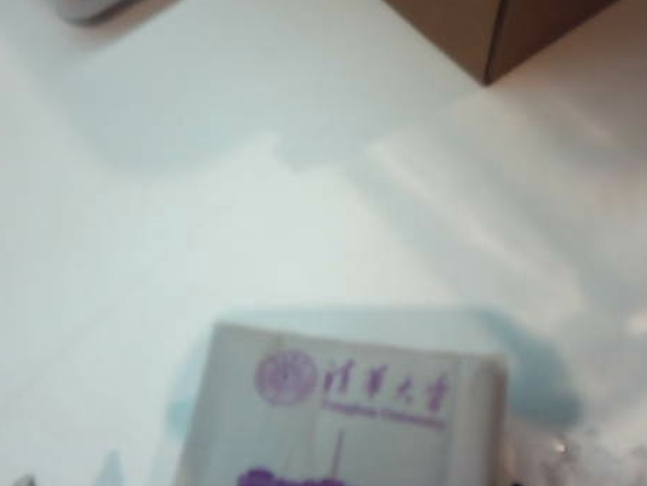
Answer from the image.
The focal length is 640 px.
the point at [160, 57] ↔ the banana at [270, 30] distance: no banana in this image
